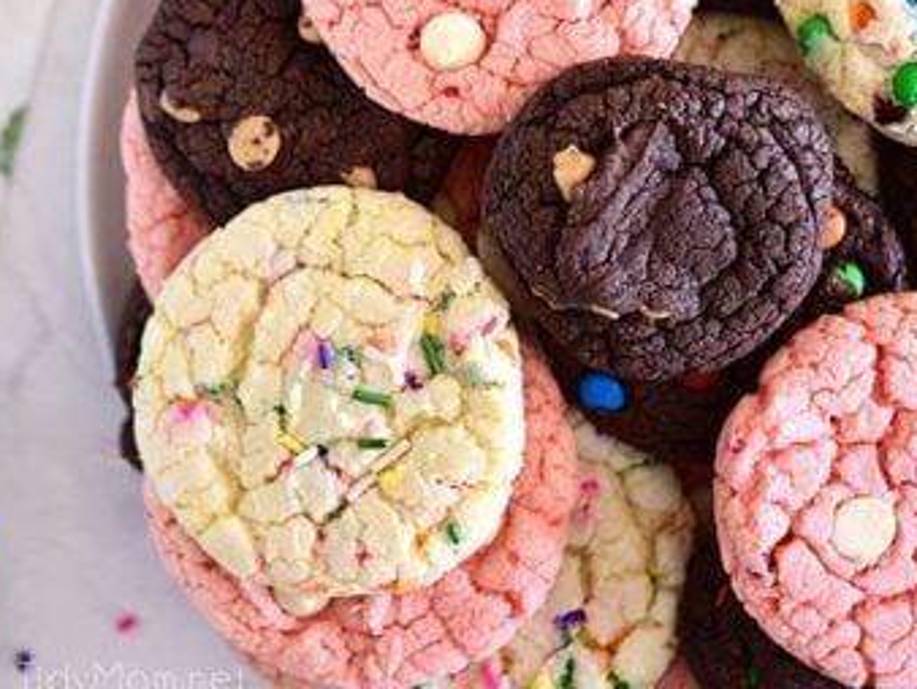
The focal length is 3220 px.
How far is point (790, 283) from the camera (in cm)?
52.0
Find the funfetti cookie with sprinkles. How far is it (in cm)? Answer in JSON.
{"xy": [332, 394], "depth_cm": 53.0}
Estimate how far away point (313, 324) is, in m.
0.534
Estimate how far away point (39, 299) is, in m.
0.617
